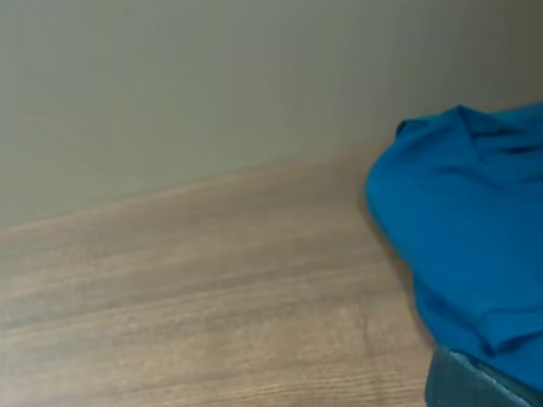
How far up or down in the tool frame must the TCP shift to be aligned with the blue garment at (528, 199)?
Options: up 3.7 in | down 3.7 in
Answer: down 3.7 in
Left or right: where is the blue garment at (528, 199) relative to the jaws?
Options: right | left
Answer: right
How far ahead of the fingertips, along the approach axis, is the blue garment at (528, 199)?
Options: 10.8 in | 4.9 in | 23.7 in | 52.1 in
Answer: 10.8 in
